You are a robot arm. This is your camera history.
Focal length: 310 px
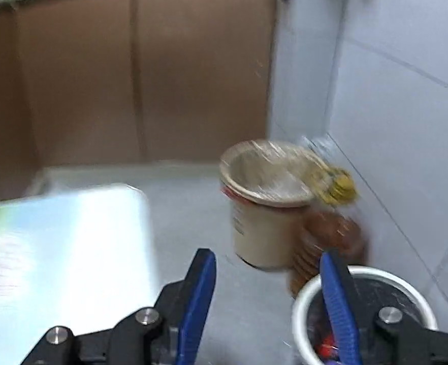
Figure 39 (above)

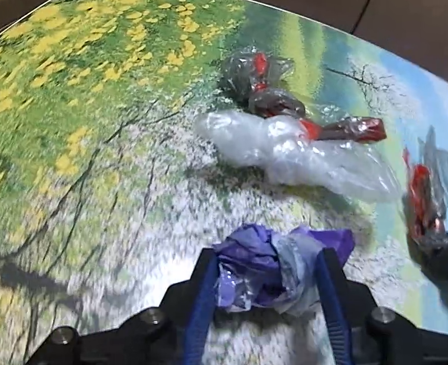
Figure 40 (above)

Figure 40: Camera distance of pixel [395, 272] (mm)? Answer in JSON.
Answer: {"value_mm": 155}
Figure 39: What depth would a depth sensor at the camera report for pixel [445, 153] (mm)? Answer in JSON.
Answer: {"value_mm": 406}
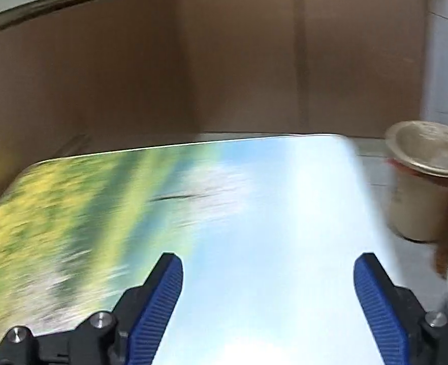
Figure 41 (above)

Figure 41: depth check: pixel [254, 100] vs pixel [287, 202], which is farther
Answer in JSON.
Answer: {"value": "pixel [254, 100]"}
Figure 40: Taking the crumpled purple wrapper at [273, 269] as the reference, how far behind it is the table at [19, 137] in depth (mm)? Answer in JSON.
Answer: {"value_mm": 47}
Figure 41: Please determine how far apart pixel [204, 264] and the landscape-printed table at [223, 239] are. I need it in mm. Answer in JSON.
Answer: {"value_mm": 34}
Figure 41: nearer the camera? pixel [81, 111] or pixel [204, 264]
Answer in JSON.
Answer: {"value": "pixel [204, 264]"}
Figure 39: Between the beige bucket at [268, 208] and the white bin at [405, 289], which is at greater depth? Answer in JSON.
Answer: {"value": "beige bucket"}
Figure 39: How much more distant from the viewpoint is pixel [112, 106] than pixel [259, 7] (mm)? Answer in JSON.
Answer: {"value_mm": 155}
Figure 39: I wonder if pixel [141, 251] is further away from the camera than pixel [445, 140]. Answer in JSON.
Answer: {"value": false}
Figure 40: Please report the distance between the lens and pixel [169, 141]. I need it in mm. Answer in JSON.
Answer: {"value_mm": 183}
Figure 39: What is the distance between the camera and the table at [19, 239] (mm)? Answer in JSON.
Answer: {"value_mm": 309}
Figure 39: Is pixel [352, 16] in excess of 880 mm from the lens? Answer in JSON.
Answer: {"value": false}
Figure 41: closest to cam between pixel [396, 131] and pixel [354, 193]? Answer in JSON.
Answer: {"value": "pixel [354, 193]"}
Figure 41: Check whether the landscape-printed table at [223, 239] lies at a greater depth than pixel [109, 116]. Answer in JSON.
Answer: {"value": false}
